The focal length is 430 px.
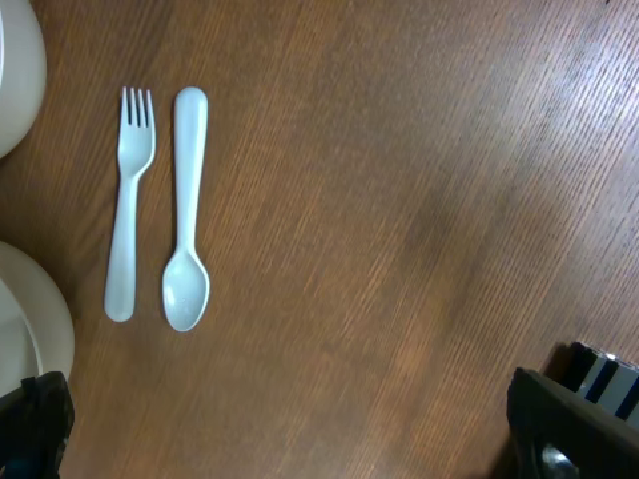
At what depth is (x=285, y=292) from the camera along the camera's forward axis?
295 millimetres

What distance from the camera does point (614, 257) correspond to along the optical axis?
0.931 ft

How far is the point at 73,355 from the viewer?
1.014 feet

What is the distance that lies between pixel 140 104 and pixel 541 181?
259mm

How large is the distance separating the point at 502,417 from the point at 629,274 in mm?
121

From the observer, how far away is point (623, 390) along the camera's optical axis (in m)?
0.280

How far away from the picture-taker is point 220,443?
31.6 centimetres

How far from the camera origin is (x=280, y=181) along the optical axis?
28.3 centimetres

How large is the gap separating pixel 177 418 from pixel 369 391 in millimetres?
143

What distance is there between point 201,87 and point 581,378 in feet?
0.995

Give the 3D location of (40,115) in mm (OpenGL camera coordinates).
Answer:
(-194, 87, -281)

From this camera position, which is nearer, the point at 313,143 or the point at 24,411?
the point at 24,411

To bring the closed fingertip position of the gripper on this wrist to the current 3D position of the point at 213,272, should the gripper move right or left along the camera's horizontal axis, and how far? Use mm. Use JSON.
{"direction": "left", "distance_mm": 64}

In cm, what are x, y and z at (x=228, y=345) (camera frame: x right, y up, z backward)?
(-6.5, -7.5, -30.3)

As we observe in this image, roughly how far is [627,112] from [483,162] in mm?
84

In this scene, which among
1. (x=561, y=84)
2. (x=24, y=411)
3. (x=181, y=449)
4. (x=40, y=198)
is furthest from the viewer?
(x=181, y=449)

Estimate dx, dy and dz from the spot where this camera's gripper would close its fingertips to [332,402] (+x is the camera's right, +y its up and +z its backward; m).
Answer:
(0.018, -0.081, -0.212)

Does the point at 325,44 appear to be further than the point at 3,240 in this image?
No

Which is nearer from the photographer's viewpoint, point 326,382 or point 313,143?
point 313,143

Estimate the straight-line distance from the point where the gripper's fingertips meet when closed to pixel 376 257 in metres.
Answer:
0.201

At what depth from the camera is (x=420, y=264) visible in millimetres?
289

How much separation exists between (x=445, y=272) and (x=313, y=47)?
0.166 m

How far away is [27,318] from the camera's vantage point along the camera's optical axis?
0.236 meters

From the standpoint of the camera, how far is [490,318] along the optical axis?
29.3cm

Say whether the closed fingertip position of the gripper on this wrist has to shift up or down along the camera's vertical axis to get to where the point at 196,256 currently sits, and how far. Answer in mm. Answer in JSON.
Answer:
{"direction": "up", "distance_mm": 23}

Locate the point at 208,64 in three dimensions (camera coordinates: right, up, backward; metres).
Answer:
(-0.072, 0.113, -0.273)

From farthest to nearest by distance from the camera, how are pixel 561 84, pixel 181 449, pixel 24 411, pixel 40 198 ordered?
pixel 181 449, pixel 40 198, pixel 561 84, pixel 24 411
